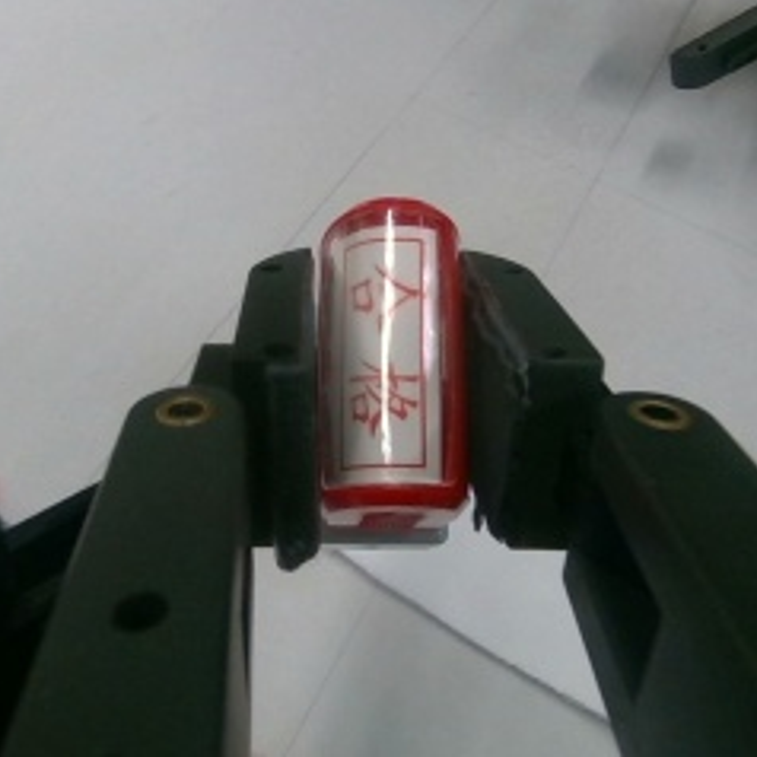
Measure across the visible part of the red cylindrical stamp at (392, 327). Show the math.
True span ≈ 5.0 cm
Edges: (392, 198), (392, 529)
Apparent span = 529 - 198 = 331 px
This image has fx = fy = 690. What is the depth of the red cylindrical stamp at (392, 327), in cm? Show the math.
Depth = focal length × true span / apparent span = 690 × 5.0 / 331 = 10.4 cm
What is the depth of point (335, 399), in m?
0.101
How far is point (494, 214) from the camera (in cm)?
28.5
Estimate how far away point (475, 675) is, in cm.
19.2
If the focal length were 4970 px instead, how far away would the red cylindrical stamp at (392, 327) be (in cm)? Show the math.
Depth = focal length × true span / apparent span = 4970 × 5.0 / 331 = 75.1 cm
